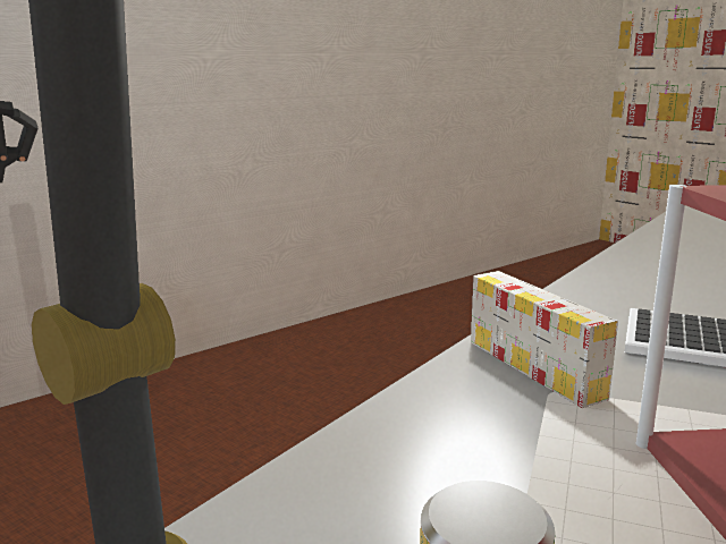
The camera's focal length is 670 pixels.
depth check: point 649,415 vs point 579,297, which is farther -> point 579,297
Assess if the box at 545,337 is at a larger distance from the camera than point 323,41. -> no
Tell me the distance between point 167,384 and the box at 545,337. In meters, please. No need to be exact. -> ~1.9 metres
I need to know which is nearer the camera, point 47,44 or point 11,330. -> point 47,44
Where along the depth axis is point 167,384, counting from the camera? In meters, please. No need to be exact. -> ~2.4 metres
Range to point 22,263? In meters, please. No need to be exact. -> ~2.2 metres
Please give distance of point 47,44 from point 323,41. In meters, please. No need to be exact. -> ~2.5 metres
